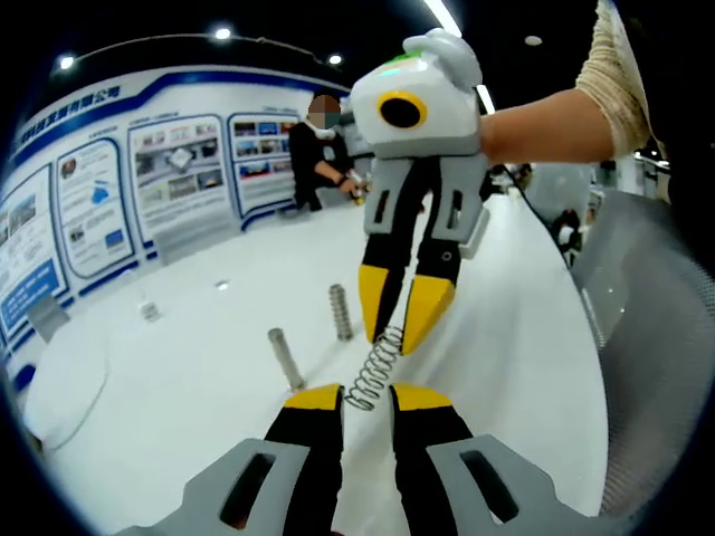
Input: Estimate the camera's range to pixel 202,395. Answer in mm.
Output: 166 millimetres
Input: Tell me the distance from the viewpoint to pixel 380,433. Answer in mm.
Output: 133 millimetres
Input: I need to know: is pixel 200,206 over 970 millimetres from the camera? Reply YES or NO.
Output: YES
